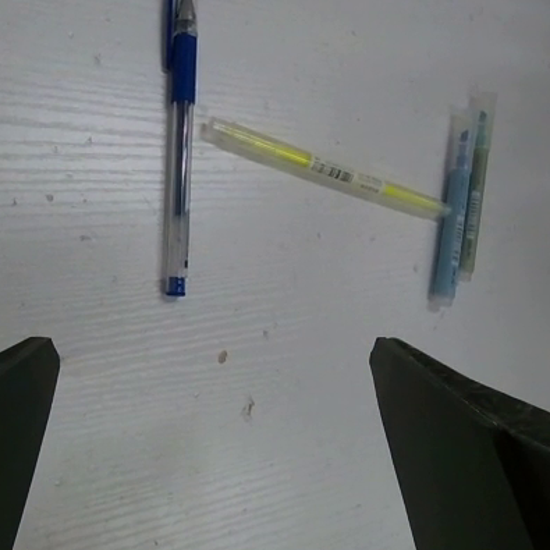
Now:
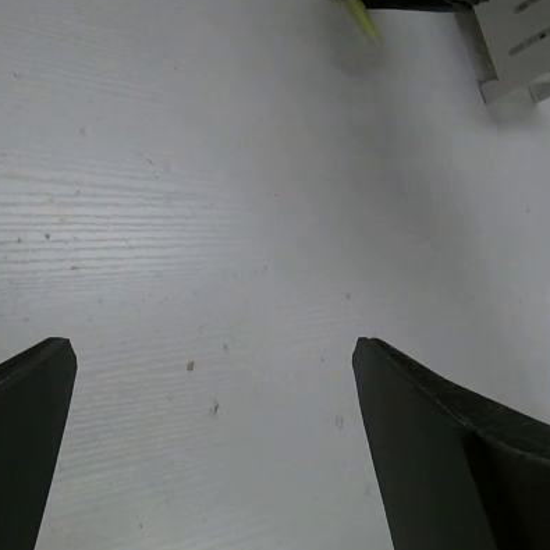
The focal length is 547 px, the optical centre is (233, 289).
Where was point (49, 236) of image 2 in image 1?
[52, 197]
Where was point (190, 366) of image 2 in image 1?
[221, 357]
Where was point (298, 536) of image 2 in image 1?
[336, 549]
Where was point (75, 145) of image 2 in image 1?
[88, 78]
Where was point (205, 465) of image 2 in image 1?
[234, 473]
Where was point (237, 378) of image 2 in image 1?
[277, 370]
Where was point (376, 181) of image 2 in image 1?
[461, 126]
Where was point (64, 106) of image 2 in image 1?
[74, 25]
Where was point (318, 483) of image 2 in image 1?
[363, 490]
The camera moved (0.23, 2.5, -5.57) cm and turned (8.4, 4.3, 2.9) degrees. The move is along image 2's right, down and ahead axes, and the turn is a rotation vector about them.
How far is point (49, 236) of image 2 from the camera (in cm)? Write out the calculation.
In image 1: (52, 197)
Lens distortion: small
Without the rotation = (52, 197) rotated by (-8.4, -4.3, -2.9) degrees = (5, 287)
Shift in y = 287 - 236 = 51 px
Pixels from centre = 287 - 289 = -2 px
Depth = (focal length * move down - pixels from centre * move ahead) / shift = (547 * 2.5 - (-2) * (-5.57)) / 51 = (1367.5 - 11.14) / 51 = 1356.36 / 51 = 26.6 cm
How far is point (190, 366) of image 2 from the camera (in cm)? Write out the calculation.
In image 1: (221, 357)
Lens distortion: small
Without the rotation = (221, 357) rotated by (-8.4, -4.3, -2.9) degrees = (184, 443)
Shift in y = 443 - 366 = 77 px
Pixels from centre = 443 - 289 = 154 px
Depth = (focal length * move down - pixels from centre * move ahead) / shift = (547 * 2.5 - 154 * (-5.57)) / 77 = (1367.5 - (-857.78)) / 77 = 2225.28 / 77 = 28.9 cm
